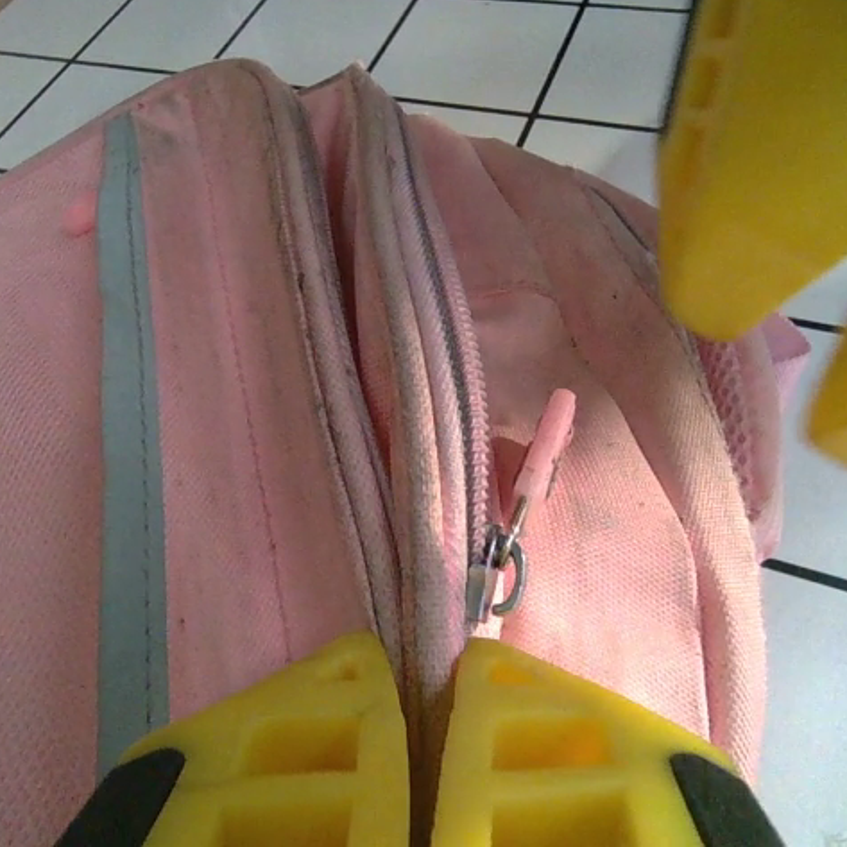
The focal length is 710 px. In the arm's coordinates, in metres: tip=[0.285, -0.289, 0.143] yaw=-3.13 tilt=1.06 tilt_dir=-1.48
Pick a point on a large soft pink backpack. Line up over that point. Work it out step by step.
Large soft pink backpack: pixel (190, 394)
Spot straight below the gripper: (470, 792)
Offset right in the picture ≈ -0.042 m
Offset up in the picture ≈ 0.056 m
Picture right, in the arm's axes = (cos(yaw), sin(yaw)) = (cos(-3.13), sin(-3.13)) = (-1.000, -0.012)
Picture up, in the arm's axes = (-sin(yaw), cos(yaw)) = (0.012, -1.000)
Move = offset right × picture right + offset up × picture up = -0.042 × (-1.000, -0.012) + 0.056 × (0.012, -1.000) = (0.043, -0.055) m
Goal = tip + move = (0.285, -0.289) + (0.043, -0.055) = (0.328, -0.344) m
Distance to move = √(0.043² + (-0.055)²) = 0.070 m
Already lined up (within 0.02 m)? 0.070 ≥ 0.02, so no
